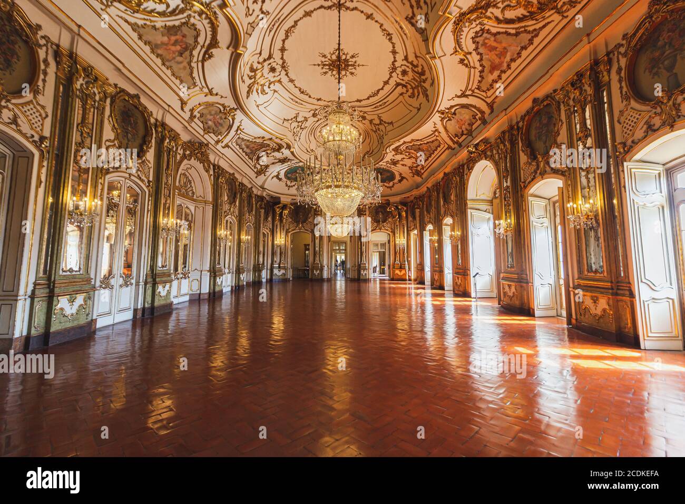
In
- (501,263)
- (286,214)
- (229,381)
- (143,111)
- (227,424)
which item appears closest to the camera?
(227,424)

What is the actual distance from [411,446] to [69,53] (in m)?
7.39

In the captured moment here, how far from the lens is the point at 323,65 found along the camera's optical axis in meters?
7.97

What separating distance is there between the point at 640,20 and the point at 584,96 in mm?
1102

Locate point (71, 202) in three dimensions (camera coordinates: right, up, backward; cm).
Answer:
(-456, 83, -470)

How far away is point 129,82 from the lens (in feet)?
19.4

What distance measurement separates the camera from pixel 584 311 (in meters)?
5.25

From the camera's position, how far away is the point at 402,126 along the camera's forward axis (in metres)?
10.5

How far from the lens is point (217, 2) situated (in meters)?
5.02

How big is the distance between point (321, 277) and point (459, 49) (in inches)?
598

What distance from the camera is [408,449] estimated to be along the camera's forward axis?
6.08 ft

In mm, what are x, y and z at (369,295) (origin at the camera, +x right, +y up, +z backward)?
(1020, -1667, -10727)

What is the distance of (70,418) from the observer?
2234 mm

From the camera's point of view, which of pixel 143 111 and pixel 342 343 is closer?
pixel 342 343

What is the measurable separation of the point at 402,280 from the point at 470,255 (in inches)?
321

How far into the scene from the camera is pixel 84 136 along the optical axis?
195 inches

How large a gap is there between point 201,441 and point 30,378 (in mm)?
2696

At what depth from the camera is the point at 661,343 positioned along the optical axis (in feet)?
13.7

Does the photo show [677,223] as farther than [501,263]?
No

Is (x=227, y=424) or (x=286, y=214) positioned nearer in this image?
(x=227, y=424)

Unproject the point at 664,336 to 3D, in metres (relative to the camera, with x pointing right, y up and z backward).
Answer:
(4.82, -1.26, -4.20)

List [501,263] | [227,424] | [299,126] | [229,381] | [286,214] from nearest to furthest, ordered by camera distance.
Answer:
1. [227,424]
2. [229,381]
3. [501,263]
4. [299,126]
5. [286,214]

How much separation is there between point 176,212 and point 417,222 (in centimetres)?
1196
